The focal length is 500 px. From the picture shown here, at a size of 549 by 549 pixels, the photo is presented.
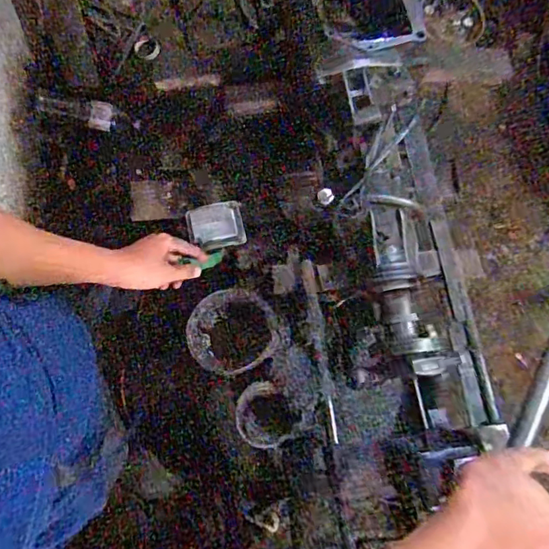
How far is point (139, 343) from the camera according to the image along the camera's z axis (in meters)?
0.70

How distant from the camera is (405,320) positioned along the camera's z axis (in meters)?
0.66

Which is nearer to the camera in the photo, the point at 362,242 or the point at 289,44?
the point at 362,242

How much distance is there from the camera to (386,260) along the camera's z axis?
0.66m

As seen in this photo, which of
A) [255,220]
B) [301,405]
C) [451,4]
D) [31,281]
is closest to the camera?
[31,281]

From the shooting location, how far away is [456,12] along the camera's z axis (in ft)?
5.23

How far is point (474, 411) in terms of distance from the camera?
68.3 centimetres

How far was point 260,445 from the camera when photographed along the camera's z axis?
2.237 ft

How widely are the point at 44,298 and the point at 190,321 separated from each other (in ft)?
0.66

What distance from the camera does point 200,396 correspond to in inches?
27.44

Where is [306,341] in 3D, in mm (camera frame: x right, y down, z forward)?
(39, 88, 691)

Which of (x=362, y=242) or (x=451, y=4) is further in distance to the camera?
(x=451, y=4)

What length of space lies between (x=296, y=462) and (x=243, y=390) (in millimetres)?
110

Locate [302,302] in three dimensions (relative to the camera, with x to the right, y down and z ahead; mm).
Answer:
(35, 36, 699)

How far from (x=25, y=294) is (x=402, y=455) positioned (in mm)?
504

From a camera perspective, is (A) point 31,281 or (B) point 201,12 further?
(B) point 201,12

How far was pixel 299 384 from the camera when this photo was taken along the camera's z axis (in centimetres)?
68.9

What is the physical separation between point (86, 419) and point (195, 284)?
9.27 inches

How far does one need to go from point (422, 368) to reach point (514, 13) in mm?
1417

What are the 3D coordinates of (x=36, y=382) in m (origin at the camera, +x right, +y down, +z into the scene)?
(-0.306, 0.139, 0.623)

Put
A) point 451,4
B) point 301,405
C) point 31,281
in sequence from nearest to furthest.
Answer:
point 31,281
point 301,405
point 451,4

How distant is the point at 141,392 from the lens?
687 millimetres

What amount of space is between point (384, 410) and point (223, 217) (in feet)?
1.14
